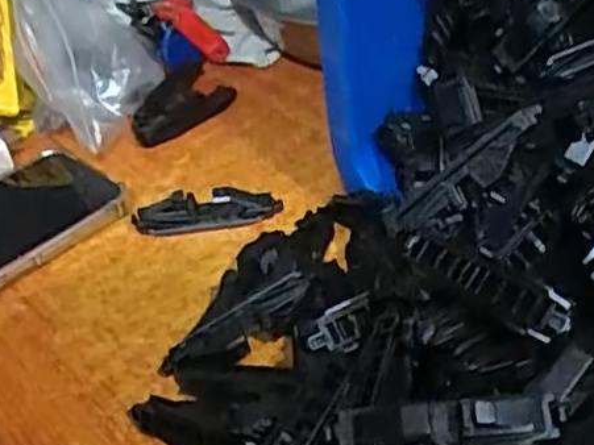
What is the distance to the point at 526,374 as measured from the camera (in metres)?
0.292

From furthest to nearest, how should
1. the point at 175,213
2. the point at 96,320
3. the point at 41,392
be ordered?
the point at 175,213, the point at 96,320, the point at 41,392

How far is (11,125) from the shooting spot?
1.828ft

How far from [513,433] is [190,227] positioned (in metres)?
0.242

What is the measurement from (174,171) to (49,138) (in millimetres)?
95

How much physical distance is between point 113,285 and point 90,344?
4.3cm

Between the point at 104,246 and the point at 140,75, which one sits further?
the point at 140,75

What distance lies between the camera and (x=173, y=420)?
34.3 cm

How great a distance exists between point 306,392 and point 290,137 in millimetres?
244

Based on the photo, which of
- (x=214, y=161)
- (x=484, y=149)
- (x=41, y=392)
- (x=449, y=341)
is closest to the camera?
(x=449, y=341)

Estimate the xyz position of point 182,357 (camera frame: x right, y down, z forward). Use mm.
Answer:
(-51, 61, 373)

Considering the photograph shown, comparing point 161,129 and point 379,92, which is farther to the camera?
point 161,129

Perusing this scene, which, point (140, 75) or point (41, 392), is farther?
point (140, 75)

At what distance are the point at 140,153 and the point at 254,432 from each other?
0.866 feet

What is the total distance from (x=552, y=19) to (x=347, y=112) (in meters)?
0.109

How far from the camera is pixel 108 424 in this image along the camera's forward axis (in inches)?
14.35

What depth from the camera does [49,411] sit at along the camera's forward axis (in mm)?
371

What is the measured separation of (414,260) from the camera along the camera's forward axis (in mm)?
328

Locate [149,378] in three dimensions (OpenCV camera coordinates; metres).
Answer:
(-0.067, 0.072, 0.383)

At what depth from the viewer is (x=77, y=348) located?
0.405 m

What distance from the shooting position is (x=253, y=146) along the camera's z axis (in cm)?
52.8

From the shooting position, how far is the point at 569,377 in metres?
0.287

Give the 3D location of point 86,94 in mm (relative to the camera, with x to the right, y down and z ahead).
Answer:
(-140, -86, 562)
